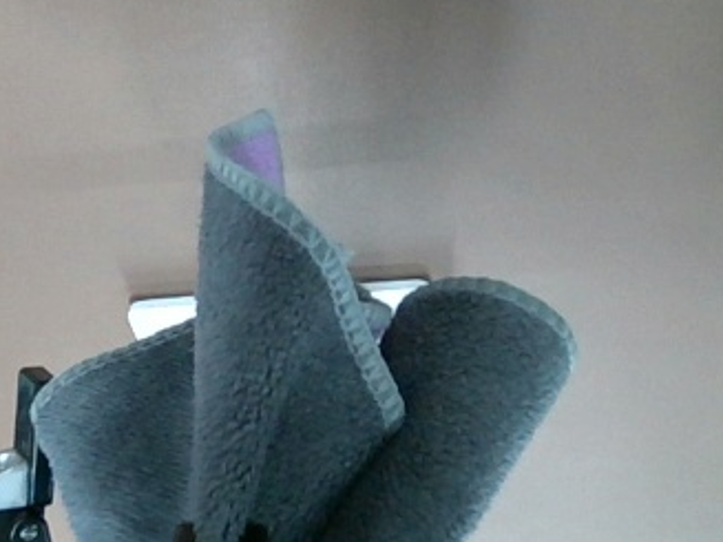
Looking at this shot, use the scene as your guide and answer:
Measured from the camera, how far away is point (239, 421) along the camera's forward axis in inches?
5.89

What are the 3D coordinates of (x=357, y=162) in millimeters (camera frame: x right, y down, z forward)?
(-4, -70, 557)

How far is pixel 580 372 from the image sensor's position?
73.5 cm

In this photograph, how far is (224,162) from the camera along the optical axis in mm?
157

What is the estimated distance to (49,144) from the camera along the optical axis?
53.6 cm

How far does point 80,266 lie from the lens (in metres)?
0.622

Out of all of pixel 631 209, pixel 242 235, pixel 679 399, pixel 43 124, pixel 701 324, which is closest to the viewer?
pixel 242 235

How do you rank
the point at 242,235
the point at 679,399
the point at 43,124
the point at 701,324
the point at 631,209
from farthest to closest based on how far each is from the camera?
the point at 679,399 → the point at 701,324 → the point at 631,209 → the point at 43,124 → the point at 242,235

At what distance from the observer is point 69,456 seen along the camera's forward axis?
0.565 ft

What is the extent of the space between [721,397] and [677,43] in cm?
38.1

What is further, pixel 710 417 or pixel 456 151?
pixel 710 417

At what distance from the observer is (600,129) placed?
1.792ft

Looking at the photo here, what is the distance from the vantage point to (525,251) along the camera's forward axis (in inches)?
24.61

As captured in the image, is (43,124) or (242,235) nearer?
(242,235)

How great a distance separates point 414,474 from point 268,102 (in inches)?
15.25

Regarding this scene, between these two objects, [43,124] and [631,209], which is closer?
[43,124]

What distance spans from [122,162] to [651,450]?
0.563 m

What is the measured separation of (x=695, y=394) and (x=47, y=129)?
57.5 cm

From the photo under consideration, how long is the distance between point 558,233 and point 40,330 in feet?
1.342

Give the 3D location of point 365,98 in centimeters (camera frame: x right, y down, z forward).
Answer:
(0.2, -10.5, 52.1)

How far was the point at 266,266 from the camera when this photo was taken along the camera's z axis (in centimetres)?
15.4

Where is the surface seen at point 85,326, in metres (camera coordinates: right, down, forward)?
(-0.223, 0.045, 0.673)

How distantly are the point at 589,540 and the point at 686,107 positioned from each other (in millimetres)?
591
